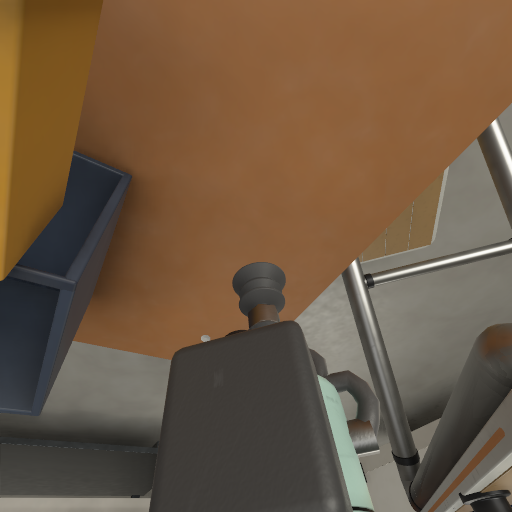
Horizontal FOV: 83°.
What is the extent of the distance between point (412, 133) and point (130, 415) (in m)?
2.697

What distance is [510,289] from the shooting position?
1.707 meters

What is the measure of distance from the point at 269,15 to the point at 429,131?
18.5 cm

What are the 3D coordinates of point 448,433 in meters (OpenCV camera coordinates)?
(0.218, 0.201, 0.329)

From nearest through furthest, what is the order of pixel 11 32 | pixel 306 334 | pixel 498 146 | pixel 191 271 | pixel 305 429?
pixel 305 429 → pixel 11 32 → pixel 191 271 → pixel 498 146 → pixel 306 334

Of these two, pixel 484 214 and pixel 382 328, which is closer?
pixel 484 214

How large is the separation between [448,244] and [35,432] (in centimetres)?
321.7

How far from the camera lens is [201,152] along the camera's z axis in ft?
0.917

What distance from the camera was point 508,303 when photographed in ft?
5.900

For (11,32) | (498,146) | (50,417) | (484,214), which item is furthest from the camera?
(50,417)

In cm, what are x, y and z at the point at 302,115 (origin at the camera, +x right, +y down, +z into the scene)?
(4.3, -12.9, 26.6)

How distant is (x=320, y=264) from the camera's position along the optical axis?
1.286ft

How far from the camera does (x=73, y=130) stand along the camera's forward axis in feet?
0.557

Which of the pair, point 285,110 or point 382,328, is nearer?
point 285,110

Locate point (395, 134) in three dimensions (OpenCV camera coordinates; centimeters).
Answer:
(13.8, -12.0, 28.6)

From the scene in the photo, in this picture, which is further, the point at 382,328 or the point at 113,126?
the point at 382,328

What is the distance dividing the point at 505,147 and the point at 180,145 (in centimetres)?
80.7

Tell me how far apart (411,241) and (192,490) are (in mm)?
1319

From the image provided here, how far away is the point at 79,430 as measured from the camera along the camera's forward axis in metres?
2.386

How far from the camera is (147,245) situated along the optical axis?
344 millimetres

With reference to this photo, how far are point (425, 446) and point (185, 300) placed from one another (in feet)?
9.594

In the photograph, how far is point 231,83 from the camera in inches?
9.63

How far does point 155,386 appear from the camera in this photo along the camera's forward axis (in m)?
2.040
